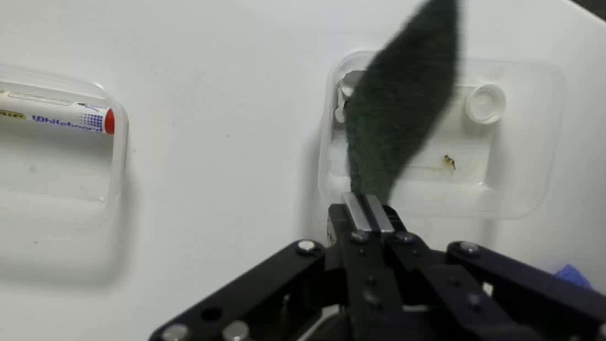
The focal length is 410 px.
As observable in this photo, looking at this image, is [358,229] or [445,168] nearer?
[358,229]

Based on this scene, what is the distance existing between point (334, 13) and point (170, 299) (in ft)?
0.885

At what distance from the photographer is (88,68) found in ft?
0.981

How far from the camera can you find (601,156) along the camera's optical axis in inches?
14.23

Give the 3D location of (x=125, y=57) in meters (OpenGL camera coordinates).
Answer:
(-0.133, 0.085, -0.300)

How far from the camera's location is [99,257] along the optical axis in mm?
328

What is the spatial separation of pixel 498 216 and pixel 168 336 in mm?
342

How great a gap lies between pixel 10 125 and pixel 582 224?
0.486 m

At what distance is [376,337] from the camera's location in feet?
0.260

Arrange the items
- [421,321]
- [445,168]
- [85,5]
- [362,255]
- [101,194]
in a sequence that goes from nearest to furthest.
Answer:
[421,321] → [362,255] → [85,5] → [101,194] → [445,168]

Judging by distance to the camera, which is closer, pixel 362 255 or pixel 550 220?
pixel 362 255

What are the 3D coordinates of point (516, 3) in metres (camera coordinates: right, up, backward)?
(0.168, 0.132, -0.326)

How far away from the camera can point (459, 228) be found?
35.9cm

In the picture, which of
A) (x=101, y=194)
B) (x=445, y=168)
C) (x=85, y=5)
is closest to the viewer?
(x=85, y=5)

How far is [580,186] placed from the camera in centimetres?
36.5

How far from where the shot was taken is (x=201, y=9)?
29.9 centimetres

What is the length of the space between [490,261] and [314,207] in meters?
0.225

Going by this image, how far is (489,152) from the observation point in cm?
34.8

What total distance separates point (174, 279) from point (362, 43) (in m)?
0.247

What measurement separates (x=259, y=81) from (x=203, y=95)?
0.148 ft

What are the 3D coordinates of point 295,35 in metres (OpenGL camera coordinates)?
(-0.006, 0.103, -0.311)

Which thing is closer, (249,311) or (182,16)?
(249,311)

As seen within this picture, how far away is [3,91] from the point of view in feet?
0.927
